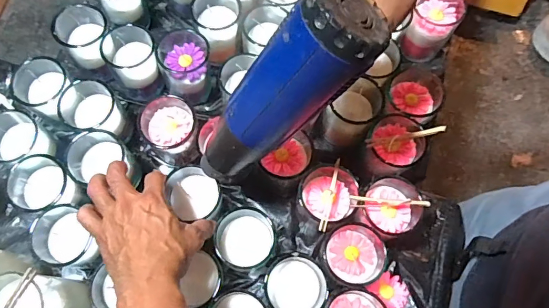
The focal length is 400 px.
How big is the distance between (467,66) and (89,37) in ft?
4.35

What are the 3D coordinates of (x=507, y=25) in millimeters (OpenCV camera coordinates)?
(860, -476, 1537)

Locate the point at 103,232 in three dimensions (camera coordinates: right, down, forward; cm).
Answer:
(-17.7, 8.1, 40.3)

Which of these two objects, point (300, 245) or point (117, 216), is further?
point (300, 245)

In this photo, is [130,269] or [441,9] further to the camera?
[441,9]

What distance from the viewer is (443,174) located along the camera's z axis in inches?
52.34

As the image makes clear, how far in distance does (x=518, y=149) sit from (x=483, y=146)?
0.370ft

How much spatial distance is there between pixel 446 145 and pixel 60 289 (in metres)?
1.26

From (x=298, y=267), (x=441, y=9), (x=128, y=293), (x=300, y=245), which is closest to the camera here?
(x=128, y=293)

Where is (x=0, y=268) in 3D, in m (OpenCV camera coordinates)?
(-0.307, 0.128, 0.431)

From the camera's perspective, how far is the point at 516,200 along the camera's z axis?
556 millimetres

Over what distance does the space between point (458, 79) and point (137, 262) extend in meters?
1.40

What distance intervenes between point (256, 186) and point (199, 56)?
19.9cm

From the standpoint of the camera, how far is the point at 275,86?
31.5 cm

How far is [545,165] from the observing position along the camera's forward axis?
4.480 ft

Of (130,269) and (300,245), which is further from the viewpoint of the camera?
(300,245)

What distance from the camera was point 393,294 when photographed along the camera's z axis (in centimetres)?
51.6

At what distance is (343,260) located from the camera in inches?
18.73

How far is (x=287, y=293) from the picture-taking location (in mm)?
470

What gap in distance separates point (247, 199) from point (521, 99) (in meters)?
1.27

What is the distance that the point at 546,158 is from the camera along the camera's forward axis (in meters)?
1.37

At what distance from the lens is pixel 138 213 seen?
0.39m

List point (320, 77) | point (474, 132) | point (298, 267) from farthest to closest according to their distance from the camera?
point (474, 132), point (298, 267), point (320, 77)
